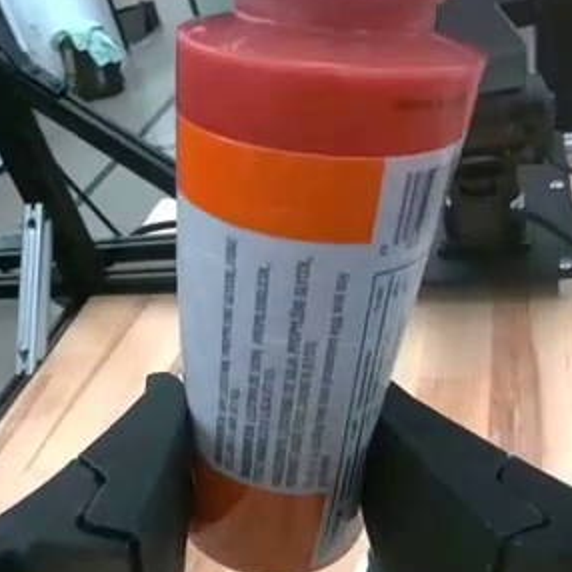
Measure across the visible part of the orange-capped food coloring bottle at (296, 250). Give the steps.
True span ≈ 2.9 cm
Opposite edges: (179, 250), (431, 250)
Span in the image = 431 − 179 = 252 px
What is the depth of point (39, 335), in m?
0.57
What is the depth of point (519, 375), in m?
0.40
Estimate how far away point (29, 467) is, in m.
0.47
